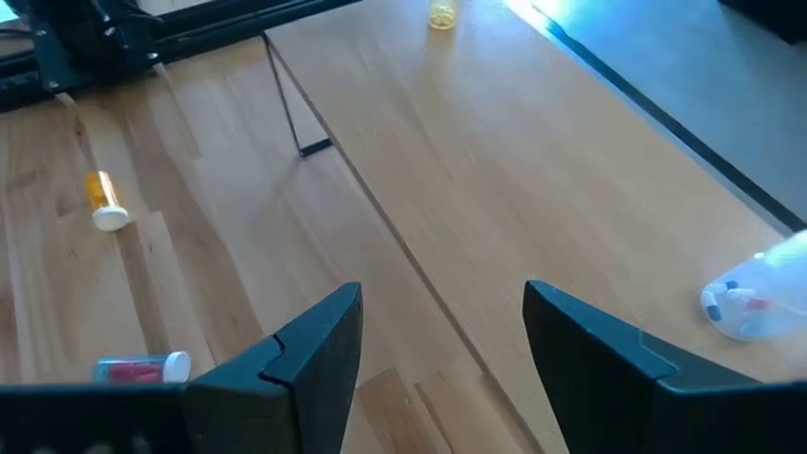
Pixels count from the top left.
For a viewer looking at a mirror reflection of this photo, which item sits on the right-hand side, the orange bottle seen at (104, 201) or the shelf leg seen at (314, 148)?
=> the orange bottle
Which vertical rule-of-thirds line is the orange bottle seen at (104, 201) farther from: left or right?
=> right
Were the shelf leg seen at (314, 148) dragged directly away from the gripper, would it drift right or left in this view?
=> left
